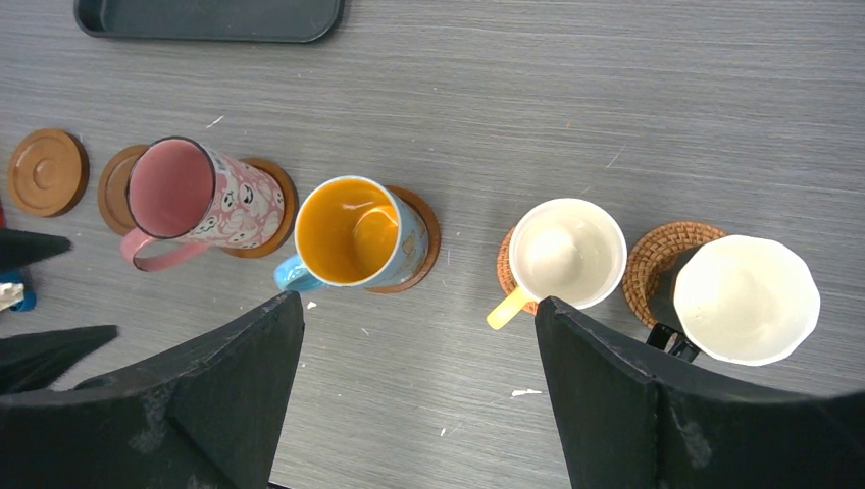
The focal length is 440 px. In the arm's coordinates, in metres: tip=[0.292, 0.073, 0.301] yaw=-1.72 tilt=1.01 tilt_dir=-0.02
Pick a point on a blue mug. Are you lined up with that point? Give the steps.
Blue mug: pixel (361, 236)
Where the gripper would land if it went straight down: (478, 303)
Error right in the image: about -0.114 m
Error up in the image: about 0.065 m
Image right, in the arm's axes = (cos(yaw), sin(yaw)) = (cos(-1.72), sin(-1.72)) = (-0.149, -0.989)
Image up, in the arm's axes = (-sin(yaw), cos(yaw)) = (0.989, -0.149)
Move = error right * image right + error up * image up = -0.114 * (-0.149, -0.989) + 0.065 * (0.989, -0.149) = (0.081, 0.103) m
Target = tip + move = (0.292, 0.073) + (0.081, 0.103) = (0.373, 0.176) m
Distance to move = sqrt(0.081^2 + 0.103^2) = 0.131 m
Lined up (within 0.02 m)? 0.131 >= 0.02, so no
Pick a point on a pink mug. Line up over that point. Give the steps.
Pink mug: pixel (236, 201)
Where the gripper would land if it went straight down: (478, 303)
Error right in the image: about -0.202 m
Error up in the image: about 0.087 m
Image right, in the arm's axes = (cos(yaw), sin(yaw)) = (cos(-1.72), sin(-1.72)) = (-0.149, -0.989)
Image up, in the arm's axes = (-sin(yaw), cos(yaw)) = (0.989, -0.149)
Move = error right * image right + error up * image up = -0.202 * (-0.149, -0.989) + 0.087 * (0.989, -0.149) = (0.116, 0.187) m
Target = tip + move = (0.292, 0.073) + (0.116, 0.187) = (0.408, 0.260) m
Distance to move = sqrt(0.116^2 + 0.187^2) = 0.220 m
Lined up before the move (within 0.02 m)? 0.220 >= 0.02, so no
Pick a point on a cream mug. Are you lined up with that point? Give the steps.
Cream mug: pixel (568, 250)
Where the gripper would land if it went straight down: (478, 303)
Error right in the image: about 0.075 m
Error up in the image: about 0.041 m
Image right, in the arm's axes = (cos(yaw), sin(yaw)) = (cos(-1.72), sin(-1.72)) = (-0.149, -0.989)
Image up, in the arm's axes = (-sin(yaw), cos(yaw)) = (0.989, -0.149)
Move = error right * image right + error up * image up = 0.075 * (-0.149, -0.989) + 0.041 * (0.989, -0.149) = (0.029, -0.080) m
Target = tip + move = (0.292, 0.073) + (0.029, -0.080) = (0.321, -0.007) m
Distance to move = sqrt(0.029^2 + (-0.080)^2) = 0.085 m
Lined up (within 0.02 m)? 0.085 >= 0.02, so no
